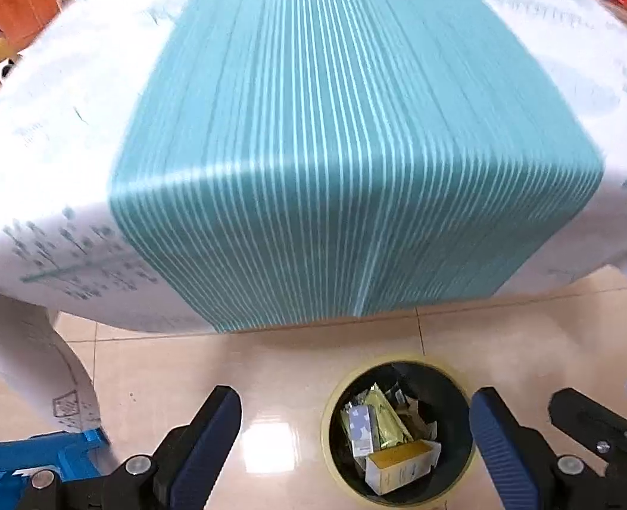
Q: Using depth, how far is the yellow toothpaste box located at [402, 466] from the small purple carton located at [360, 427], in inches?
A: about 4.6 in
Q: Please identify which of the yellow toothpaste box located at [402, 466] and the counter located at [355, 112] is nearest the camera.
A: the counter
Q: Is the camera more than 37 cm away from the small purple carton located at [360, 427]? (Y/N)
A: Y
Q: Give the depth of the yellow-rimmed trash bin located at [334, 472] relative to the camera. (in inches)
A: about 19.2 in
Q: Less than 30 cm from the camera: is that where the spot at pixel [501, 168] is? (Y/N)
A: Y
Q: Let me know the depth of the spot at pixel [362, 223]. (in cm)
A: about 18.4 cm
